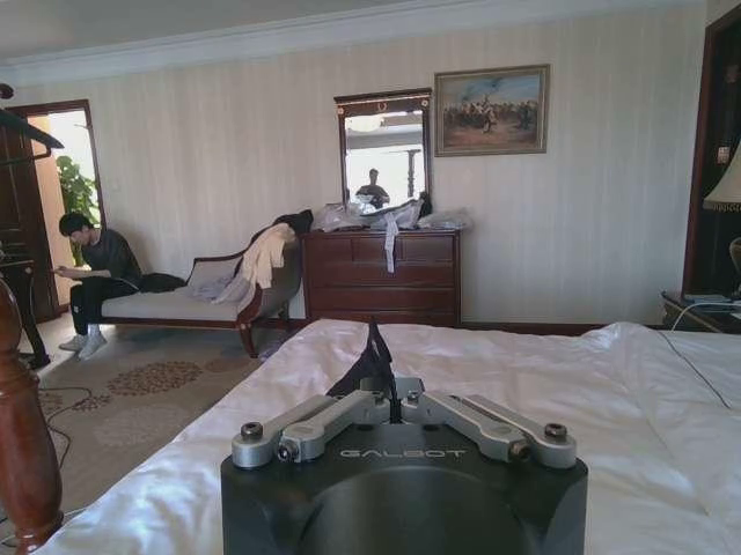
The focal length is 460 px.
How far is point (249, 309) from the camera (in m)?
3.28
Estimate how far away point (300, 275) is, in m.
3.86
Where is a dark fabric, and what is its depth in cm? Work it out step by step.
Position in the image: (111, 254)
Edge pixels: (98, 242), (137, 286)
Size in the image = √((137 - 98)² + (286 - 242)²) = 59 px
Real size ≈ 47.3 cm
Depth = focal length × real size / size in the image = 460 × 47.3 / 59 = 368.8 cm
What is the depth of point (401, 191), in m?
3.58
